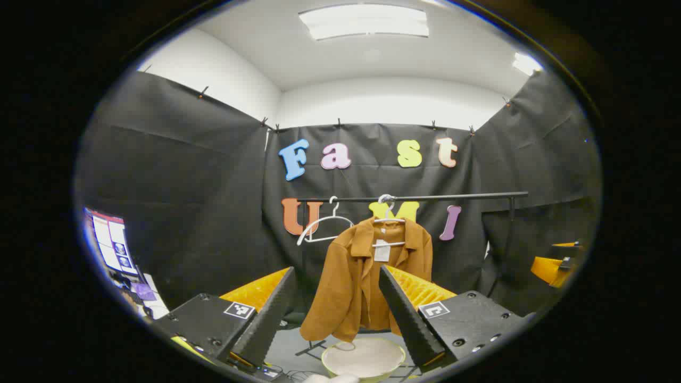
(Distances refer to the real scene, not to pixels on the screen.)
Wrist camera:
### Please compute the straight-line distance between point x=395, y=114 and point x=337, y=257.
1.59 metres

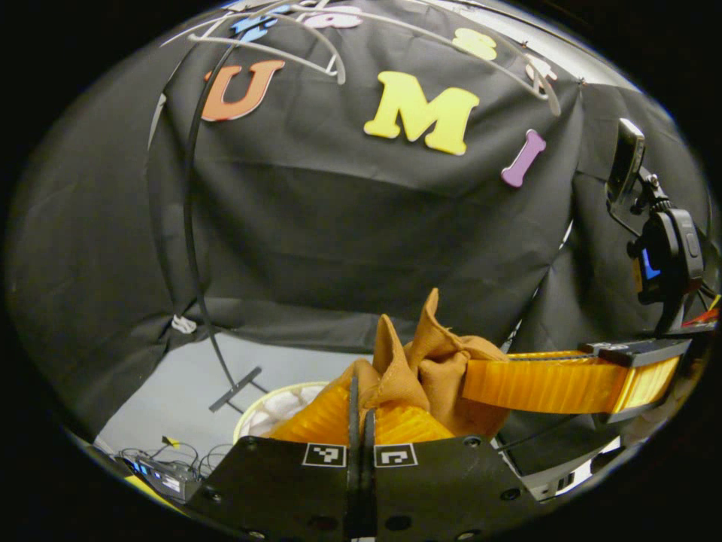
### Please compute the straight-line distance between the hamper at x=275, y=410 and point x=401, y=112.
0.96 metres

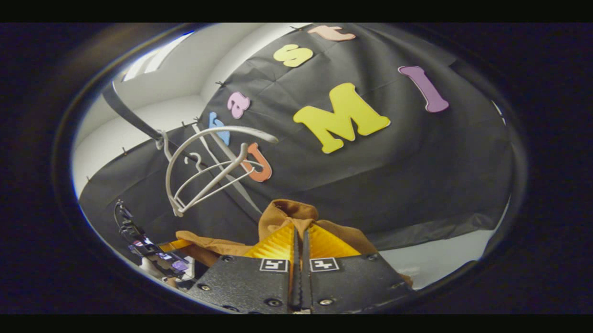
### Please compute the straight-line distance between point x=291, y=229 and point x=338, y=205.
0.76 metres

